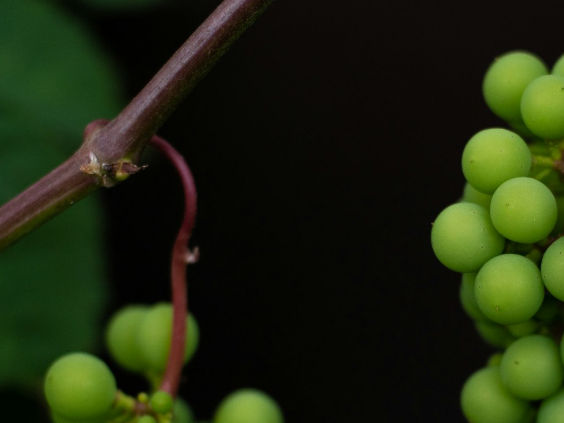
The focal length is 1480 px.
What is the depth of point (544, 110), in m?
0.228
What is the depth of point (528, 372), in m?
0.233
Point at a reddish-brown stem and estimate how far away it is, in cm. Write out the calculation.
Pixel: (180, 265)
Edges: (177, 393), (180, 154)
Size in pixels = √((180 - 177)² + (393 - 154)²) = 239 px
True size ≈ 3.8 cm
Depth = focal length · true size / size in pixels = 1480 · 3.8 / 239 = 23.5 cm
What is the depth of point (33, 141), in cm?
31.2
